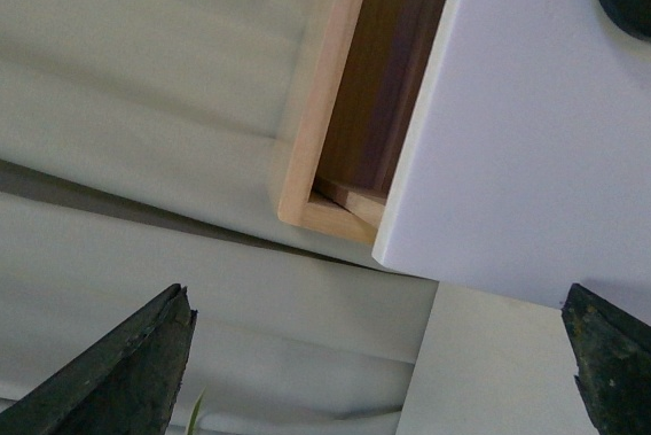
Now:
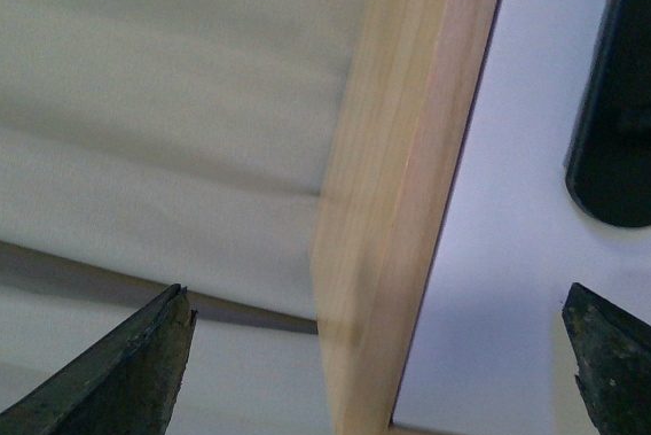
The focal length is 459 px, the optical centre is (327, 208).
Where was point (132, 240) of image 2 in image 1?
[117, 163]
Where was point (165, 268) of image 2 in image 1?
[144, 188]
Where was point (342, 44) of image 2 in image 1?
[297, 13]
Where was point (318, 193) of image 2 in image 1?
[274, 136]
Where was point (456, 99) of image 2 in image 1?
[352, 11]
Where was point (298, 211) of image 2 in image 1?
[257, 148]
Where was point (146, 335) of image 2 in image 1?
on the gripper
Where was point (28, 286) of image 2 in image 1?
[26, 195]
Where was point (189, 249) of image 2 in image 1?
[165, 174]
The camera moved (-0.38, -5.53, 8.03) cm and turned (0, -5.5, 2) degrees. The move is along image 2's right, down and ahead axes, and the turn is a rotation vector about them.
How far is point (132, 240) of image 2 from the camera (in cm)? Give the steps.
Match in image 1: (117, 163)
Lens distortion: small
Without the rotation = (117, 163) rotated by (0, 5.5, -2) degrees = (167, 171)
Parallax in y = 171 − 240 = -69 px
Pixels from centre = 171 − 208 = -37 px
Depth = (focal length × move down − pixels from centre × move ahead) / parallax = (459 × (-5.53) − (-37) × 8.03) / (-69) = (-2538.27 − (-297.11)) / (-69) = -2241.16 / (-69) = 32.5 cm
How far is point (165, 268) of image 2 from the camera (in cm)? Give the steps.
Match in image 1: (144, 188)
Lens distortion: small
Without the rotation = (144, 188) rotated by (0, 5.5, -2) degrees = (193, 194)
Parallax in y = 194 − 268 = -74 px
Pixels from centre = 194 − 208 = -14 px
Depth = (focal length × move down − pixels from centre × move ahead) / parallax = (459 × (-5.53) − (-14) × 8.03) / (-74) = (-2538.27 − (-112.42)) / (-74) = -2425.85 / (-74) = 32.8 cm
